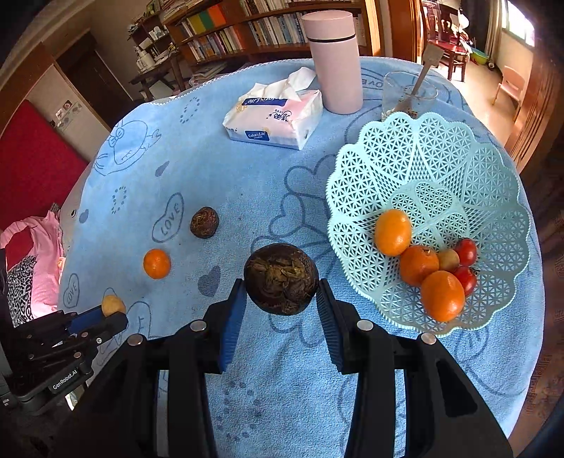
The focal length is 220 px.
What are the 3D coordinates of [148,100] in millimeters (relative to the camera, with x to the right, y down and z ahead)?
(-1786, -1781, 2158)

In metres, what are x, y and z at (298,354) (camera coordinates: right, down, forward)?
(0.018, 0.115, 0.179)

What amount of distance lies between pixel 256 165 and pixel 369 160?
5.87 inches

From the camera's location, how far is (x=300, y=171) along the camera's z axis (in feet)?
0.841

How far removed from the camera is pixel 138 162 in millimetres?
394

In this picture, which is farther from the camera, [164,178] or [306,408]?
[164,178]

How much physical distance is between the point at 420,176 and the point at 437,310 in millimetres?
153

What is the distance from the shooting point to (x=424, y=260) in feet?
0.494

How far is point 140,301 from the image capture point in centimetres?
25.4

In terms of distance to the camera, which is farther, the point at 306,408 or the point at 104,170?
the point at 104,170

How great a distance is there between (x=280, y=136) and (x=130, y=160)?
0.368 m

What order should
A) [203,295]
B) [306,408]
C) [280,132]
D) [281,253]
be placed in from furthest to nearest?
1. [280,132]
2. [203,295]
3. [306,408]
4. [281,253]

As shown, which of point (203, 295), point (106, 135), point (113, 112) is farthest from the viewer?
point (113, 112)

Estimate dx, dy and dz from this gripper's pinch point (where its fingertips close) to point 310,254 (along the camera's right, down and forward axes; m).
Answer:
(0.030, -0.013, 0.087)

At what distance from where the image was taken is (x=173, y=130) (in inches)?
15.77

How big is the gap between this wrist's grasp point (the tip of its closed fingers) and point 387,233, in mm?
108

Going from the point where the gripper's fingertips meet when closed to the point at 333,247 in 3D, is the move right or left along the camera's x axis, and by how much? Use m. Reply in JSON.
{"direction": "right", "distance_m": 0.041}

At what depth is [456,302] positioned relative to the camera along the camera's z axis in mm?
115

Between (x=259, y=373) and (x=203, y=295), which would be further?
(x=203, y=295)

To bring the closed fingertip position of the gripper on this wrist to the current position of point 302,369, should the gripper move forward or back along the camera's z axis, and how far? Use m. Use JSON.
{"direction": "forward", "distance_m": 0.043}

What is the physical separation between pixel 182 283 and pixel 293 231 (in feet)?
0.497

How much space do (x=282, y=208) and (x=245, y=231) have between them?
0.165 feet

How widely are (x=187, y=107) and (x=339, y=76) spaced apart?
1.148 feet

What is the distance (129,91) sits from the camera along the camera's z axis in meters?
2.999

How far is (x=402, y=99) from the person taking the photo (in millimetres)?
192

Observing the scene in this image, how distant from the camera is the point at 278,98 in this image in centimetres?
25.4

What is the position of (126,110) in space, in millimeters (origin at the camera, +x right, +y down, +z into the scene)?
(-3058, -2417, 3012)
